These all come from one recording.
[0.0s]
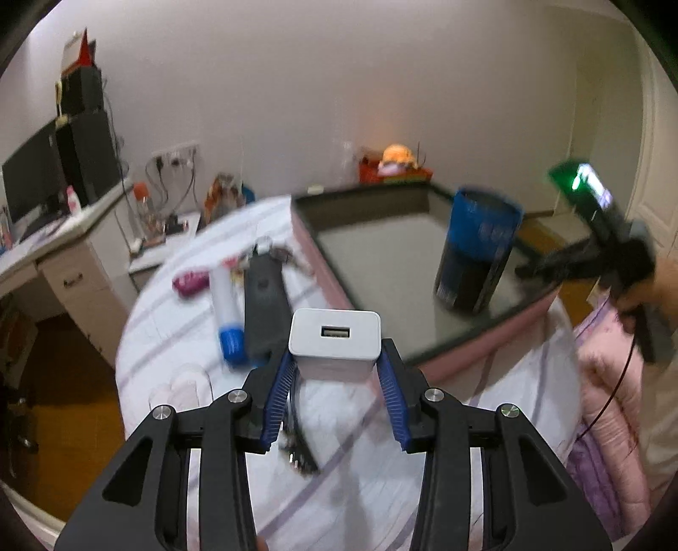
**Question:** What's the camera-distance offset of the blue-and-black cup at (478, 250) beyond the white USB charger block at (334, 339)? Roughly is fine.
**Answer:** ~0.08 m

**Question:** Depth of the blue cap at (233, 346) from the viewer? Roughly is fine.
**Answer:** ~0.20 m

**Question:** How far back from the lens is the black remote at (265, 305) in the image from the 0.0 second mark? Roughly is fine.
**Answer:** ~0.23 m

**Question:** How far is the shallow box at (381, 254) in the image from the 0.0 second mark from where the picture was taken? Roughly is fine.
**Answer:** ~0.34 m

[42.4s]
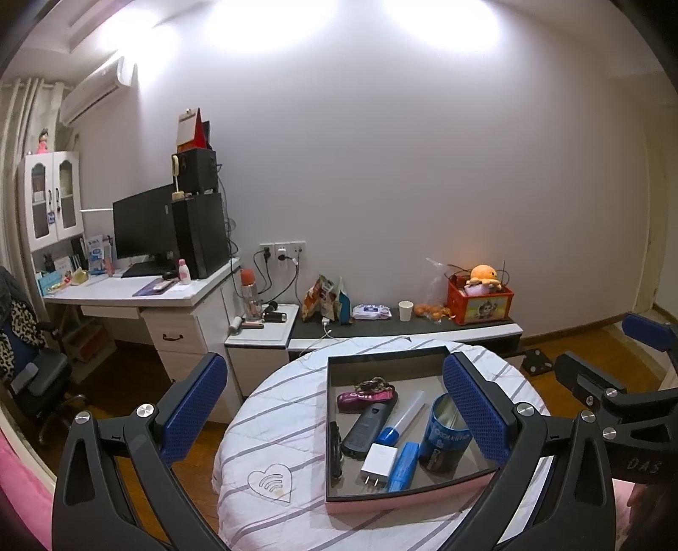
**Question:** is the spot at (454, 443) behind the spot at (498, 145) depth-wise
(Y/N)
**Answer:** N

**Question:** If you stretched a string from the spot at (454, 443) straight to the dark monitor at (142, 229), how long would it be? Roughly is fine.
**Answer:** ~1.62 m

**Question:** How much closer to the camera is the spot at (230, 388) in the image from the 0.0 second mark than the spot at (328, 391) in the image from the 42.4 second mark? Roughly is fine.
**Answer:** 0.21 m

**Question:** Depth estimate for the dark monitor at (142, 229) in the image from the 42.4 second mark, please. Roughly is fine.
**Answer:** ~1.18 m

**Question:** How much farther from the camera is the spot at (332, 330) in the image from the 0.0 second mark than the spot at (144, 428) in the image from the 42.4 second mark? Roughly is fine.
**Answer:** 0.06 m

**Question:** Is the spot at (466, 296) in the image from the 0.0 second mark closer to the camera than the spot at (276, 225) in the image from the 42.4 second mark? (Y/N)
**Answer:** Y

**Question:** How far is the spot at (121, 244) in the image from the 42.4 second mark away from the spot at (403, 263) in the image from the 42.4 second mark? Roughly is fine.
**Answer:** ~1.69 m

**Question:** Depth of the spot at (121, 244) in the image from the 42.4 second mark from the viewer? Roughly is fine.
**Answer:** ~1.21 m

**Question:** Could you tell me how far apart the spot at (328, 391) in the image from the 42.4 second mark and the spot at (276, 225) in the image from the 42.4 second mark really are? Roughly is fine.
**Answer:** ~1.08 m

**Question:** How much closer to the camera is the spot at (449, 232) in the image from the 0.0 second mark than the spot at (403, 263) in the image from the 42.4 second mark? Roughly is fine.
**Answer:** 1.13 m

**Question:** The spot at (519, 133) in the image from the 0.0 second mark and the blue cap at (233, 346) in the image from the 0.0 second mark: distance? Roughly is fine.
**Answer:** ~2.35 m

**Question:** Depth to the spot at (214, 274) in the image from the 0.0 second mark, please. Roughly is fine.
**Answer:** ~0.28 m

